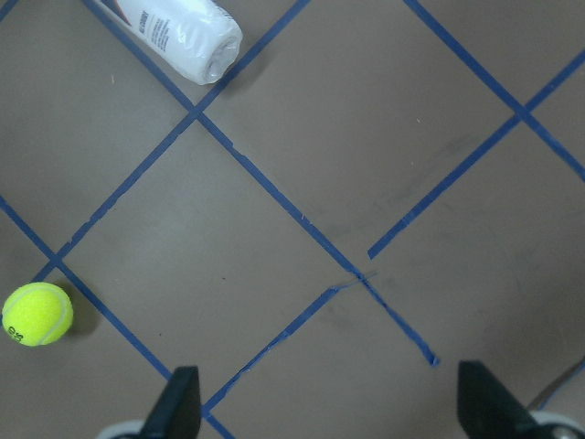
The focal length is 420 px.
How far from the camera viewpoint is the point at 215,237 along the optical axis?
473mm

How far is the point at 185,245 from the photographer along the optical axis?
0.476 m

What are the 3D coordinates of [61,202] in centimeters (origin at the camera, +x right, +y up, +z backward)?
(-26.6, 2.1, -48.6)

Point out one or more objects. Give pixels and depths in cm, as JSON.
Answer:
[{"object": "yellow-green tennis ball", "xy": [37, 315], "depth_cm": 44.2}]

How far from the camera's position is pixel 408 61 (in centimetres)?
44.0

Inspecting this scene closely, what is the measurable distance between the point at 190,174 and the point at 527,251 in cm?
37.0

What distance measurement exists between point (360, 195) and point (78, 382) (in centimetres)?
39.6

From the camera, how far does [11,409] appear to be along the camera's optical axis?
1.678 feet

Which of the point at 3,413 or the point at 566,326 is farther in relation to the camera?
the point at 3,413

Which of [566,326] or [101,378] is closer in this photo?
[566,326]

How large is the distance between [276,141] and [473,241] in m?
0.235

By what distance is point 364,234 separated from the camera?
45.7cm

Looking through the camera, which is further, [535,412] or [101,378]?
[101,378]

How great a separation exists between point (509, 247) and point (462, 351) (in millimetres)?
122

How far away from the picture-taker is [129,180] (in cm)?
47.7

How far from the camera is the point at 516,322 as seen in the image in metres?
0.449

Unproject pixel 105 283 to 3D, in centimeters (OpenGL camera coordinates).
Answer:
(-21.7, -7.2, -48.8)

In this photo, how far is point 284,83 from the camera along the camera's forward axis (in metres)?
0.454
